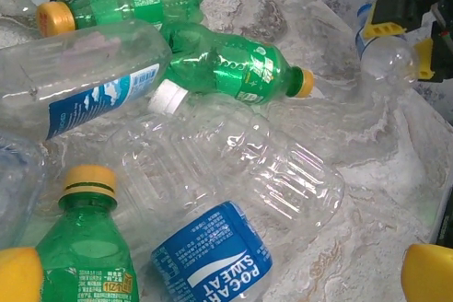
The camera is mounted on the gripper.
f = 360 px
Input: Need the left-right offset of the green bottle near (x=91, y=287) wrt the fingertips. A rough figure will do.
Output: 6 cm left.
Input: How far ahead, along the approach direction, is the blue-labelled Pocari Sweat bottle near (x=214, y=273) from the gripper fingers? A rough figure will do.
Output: 7 cm.
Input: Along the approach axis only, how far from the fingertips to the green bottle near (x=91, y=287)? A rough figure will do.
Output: 5 cm.
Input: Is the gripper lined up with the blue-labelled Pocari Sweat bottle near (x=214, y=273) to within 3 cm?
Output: No.
